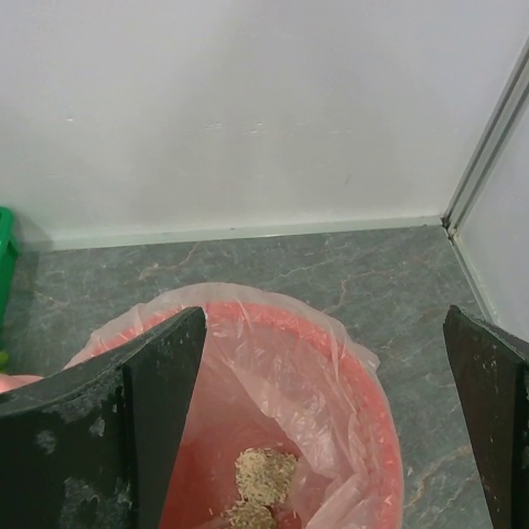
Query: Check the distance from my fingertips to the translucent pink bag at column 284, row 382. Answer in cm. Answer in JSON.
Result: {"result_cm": 24.9}
